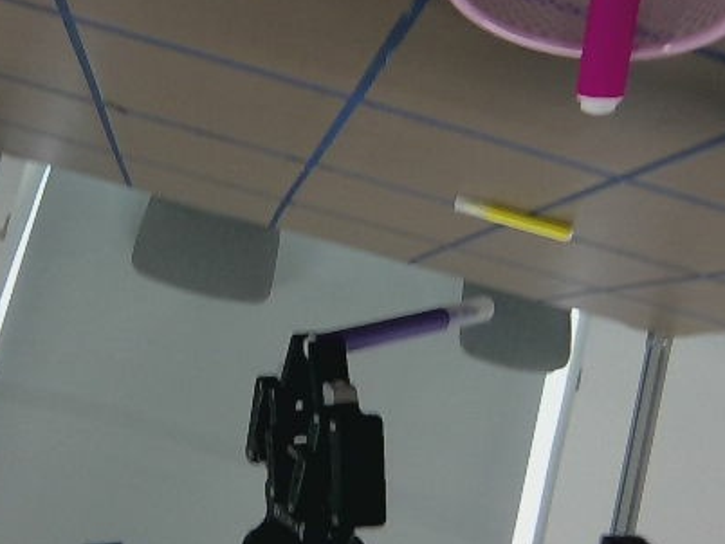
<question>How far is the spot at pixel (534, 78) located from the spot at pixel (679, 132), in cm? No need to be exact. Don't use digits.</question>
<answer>Twelve centimetres.</answer>
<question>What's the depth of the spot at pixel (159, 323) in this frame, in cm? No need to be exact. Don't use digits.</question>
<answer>Two hundred fifty-five centimetres.</answer>
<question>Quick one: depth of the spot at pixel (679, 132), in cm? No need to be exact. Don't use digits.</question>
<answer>Sixty-one centimetres.</answer>
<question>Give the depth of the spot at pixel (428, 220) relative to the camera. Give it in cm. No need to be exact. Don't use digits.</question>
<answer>One hundred seven centimetres.</answer>
